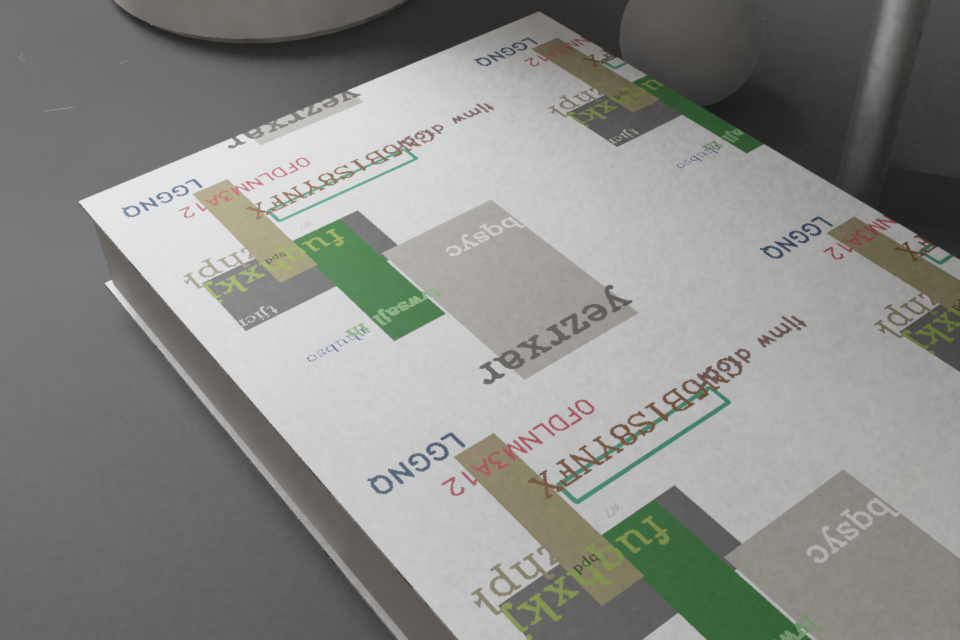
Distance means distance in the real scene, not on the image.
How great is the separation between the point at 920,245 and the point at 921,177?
47mm

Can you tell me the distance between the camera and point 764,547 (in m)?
0.21

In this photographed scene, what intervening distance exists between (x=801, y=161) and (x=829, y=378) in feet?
0.39

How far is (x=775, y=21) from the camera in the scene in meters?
0.40

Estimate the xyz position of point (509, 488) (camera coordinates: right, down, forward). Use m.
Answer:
(0.006, 0.032, 0.223)

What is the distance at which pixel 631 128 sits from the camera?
1.016ft

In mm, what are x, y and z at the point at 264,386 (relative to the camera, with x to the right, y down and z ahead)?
(-45, 14, 244)

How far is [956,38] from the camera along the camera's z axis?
1.180 ft

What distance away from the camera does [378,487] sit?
22.4cm

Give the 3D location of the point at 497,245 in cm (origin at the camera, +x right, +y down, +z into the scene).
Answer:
(0.4, -1.7, 27.6)

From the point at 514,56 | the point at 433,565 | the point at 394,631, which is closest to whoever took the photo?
the point at 433,565

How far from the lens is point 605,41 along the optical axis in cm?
39.7

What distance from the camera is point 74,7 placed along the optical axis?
0.42m

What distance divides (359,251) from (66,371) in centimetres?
8.0

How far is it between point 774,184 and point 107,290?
0.17 metres

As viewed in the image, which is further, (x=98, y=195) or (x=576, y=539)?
(x=98, y=195)

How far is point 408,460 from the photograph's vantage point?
22.9 centimetres

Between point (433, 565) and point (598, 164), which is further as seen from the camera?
point (598, 164)

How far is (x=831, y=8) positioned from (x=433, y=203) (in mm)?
197

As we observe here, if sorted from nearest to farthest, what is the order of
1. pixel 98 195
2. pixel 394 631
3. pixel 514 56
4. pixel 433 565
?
pixel 433 565 < pixel 394 631 < pixel 98 195 < pixel 514 56

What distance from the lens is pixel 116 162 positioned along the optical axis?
0.35m

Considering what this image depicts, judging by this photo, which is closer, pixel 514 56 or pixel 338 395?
pixel 338 395

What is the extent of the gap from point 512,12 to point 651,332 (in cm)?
19.6
